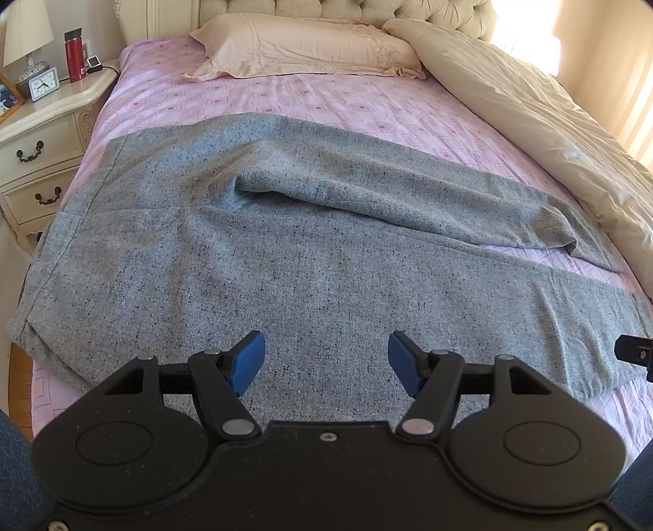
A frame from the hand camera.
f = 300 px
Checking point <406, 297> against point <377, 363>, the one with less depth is point <377, 363>.
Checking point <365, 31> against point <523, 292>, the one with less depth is point <523, 292>.
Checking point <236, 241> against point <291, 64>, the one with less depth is point <236, 241>.
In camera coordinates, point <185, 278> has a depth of 22.6 cm.
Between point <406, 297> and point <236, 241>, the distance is 15.3 cm.
